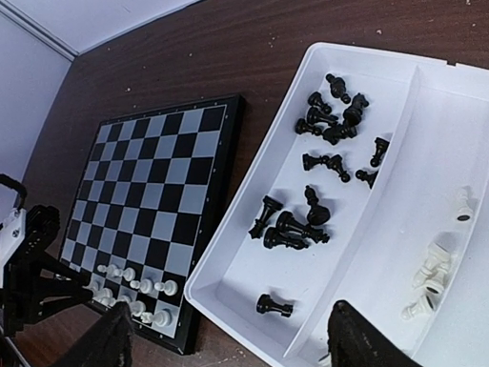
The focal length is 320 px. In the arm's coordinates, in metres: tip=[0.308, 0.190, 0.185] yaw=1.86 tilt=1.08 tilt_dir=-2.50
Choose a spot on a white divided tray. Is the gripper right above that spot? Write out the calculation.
White divided tray: at (453, 121)
Where the gripper would land: (353, 315)
Offset right in the picture ~ 0.118 m
Offset up in the picture ~ 0.135 m
Picture right, in the arm's axes = (cos(yaw), sin(yaw)) = (cos(1.86), sin(1.86)) = (-0.285, 0.958)
Picture up, in the arm's axes = (-sin(yaw), cos(yaw)) = (-0.958, -0.285)
Move = offset right * picture right + offset up * picture up = 0.118 * (-0.285, 0.958) + 0.135 * (-0.958, -0.285) = (-0.163, 0.075) m
Target = tip + move = (0.308, 0.190) + (-0.163, 0.075) = (0.145, 0.265) m
Length of the move = sqrt((-0.163)**2 + 0.075**2) = 0.179 m
Lined up (within 0.02 m)? 0.179 >= 0.02, so no
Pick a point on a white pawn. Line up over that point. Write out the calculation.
White pawn: at (423, 307)
Where the gripper would land: (353, 315)
Offset right in the picture ~ 0.055 m
Offset up in the picture ~ -0.005 m (measured in the arm's xy plane; from this camera angle, the point appears above the landing spot)
Picture right, in the arm's axes = (cos(yaw), sin(yaw)) = (cos(1.86), sin(1.86)) = (-0.285, 0.958)
Picture up, in the arm's axes = (-sin(yaw), cos(yaw)) = (-0.958, -0.285)
Move = offset right * picture right + offset up * picture up = 0.055 * (-0.285, 0.958) + (-0.005) * (-0.958, -0.285) = (-0.011, 0.054) m
Target = tip + move = (0.308, 0.190) + (-0.011, 0.054) = (0.297, 0.244) m
Length of the move = sqrt((-0.011)**2 + 0.054**2) = 0.055 m
Already lined up (within 0.02 m)? 0.055 >= 0.02, so no
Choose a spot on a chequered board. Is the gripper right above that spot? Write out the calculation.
Chequered board: at (148, 207)
Where the gripper would land: (353, 315)
Offset right in the picture ~ -0.211 m
Offset up in the picture ~ 0.135 m
Picture right, in the arm's axes = (cos(yaw), sin(yaw)) = (cos(1.86), sin(1.86)) = (-0.285, 0.958)
Picture up, in the arm's axes = (-sin(yaw), cos(yaw)) = (-0.958, -0.285)
Move = offset right * picture right + offset up * picture up = -0.211 * (-0.285, 0.958) + 0.135 * (-0.958, -0.285) = (-0.069, -0.241) m
Target = tip + move = (0.308, 0.190) + (-0.069, -0.241) = (0.239, -0.051) m
Length of the move = sqrt((-0.069)**2 + (-0.241)**2) = 0.251 m
Lined up (within 0.02 m)? 0.251 >= 0.02, so no
